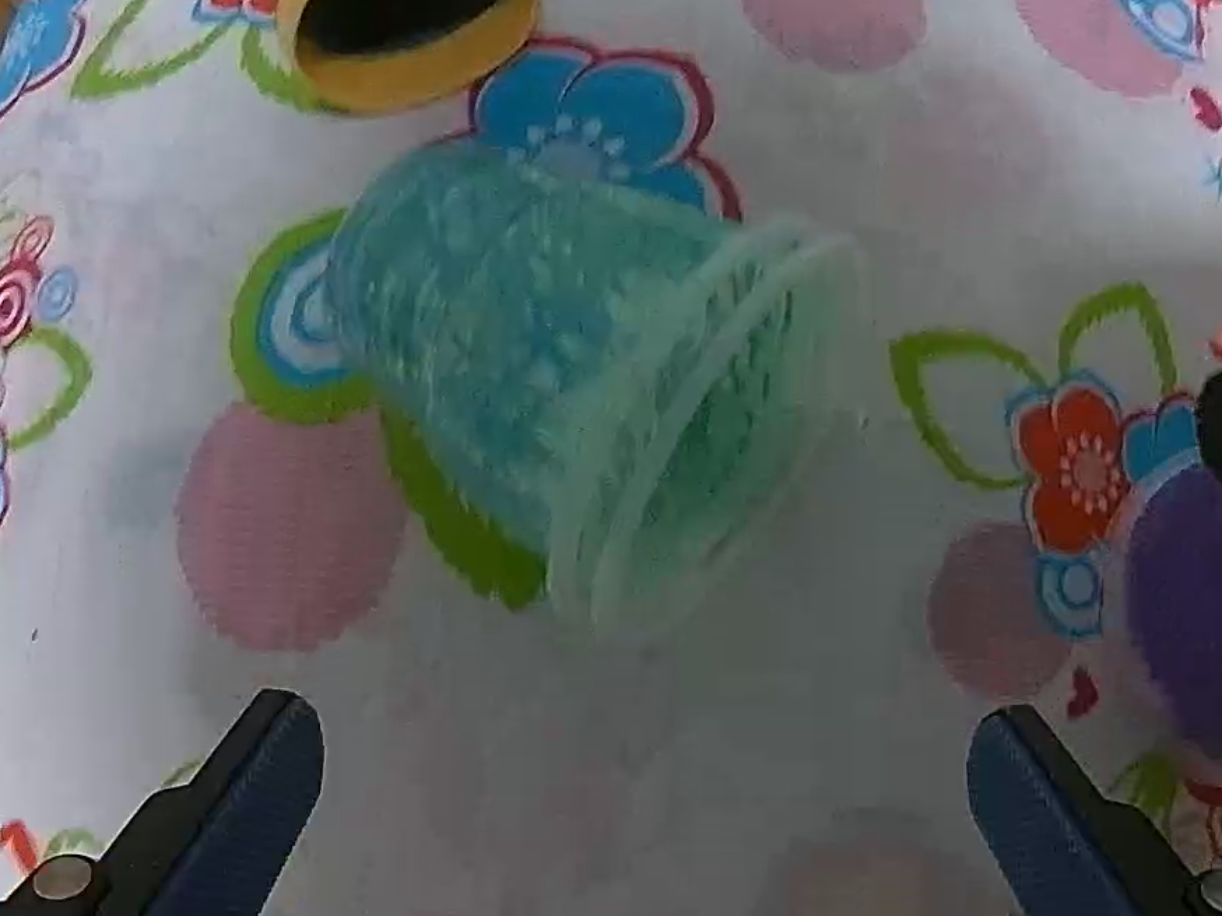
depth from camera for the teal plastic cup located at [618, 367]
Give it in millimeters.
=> 113mm
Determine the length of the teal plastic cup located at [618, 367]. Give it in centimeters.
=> 9.8cm
